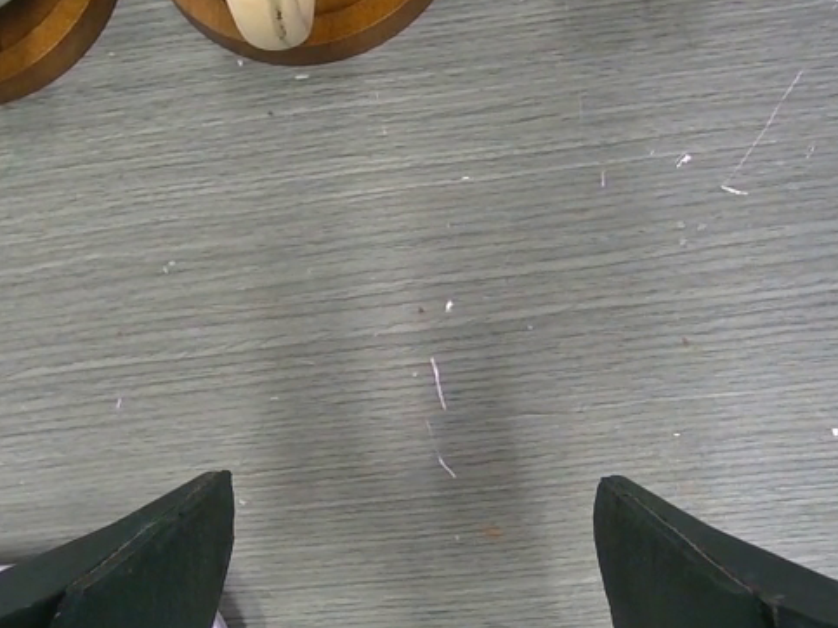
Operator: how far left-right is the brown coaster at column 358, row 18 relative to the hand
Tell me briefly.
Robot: Maybe 1.8 centimetres to the left.
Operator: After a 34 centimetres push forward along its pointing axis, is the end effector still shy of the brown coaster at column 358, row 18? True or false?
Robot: False.
